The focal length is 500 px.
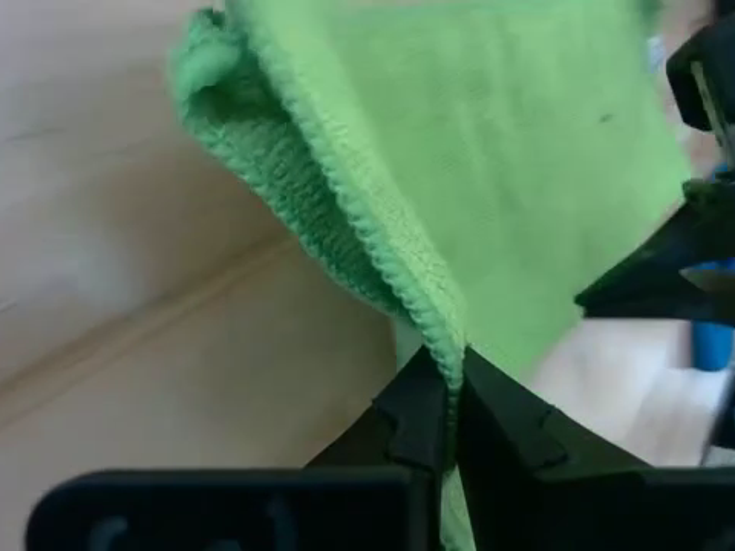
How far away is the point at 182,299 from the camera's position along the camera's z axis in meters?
0.131

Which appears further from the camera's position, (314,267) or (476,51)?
(476,51)

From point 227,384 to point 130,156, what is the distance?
63 mm

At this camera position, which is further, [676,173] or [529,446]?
[676,173]

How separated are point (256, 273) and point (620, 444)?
11.28 inches

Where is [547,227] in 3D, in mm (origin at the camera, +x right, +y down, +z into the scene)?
(91, -24, 246)

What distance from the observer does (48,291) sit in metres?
0.112

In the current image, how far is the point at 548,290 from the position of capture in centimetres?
24.6

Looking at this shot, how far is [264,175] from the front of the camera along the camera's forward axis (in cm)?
10.6

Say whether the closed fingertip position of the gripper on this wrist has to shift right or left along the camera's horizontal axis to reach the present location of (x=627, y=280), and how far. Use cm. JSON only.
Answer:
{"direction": "right", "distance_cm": 9.9}

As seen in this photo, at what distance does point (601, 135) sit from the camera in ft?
0.936

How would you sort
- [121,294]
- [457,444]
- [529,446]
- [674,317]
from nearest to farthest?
[529,446], [457,444], [121,294], [674,317]

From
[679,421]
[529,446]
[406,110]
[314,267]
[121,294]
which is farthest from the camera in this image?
[679,421]

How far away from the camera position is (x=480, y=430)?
0.075 m

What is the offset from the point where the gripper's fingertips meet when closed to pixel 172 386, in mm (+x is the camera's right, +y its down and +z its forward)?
(-67, 8, 20)

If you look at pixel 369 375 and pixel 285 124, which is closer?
pixel 285 124

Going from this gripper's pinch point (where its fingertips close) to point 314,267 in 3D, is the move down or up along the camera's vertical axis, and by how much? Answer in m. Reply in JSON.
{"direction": "up", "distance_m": 0.023}

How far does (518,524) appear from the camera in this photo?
60 millimetres

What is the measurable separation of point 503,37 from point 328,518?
0.230m

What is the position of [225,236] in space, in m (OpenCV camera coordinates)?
(-0.038, -0.011, 0.138)

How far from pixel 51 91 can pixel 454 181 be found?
0.135m

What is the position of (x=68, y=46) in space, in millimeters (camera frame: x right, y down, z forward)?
(-66, -51, 114)

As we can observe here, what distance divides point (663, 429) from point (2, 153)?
1.410 feet

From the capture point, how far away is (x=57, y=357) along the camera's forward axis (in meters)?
0.113

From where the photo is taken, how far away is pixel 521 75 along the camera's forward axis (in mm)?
229

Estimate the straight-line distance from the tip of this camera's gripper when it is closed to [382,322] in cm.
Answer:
6.9
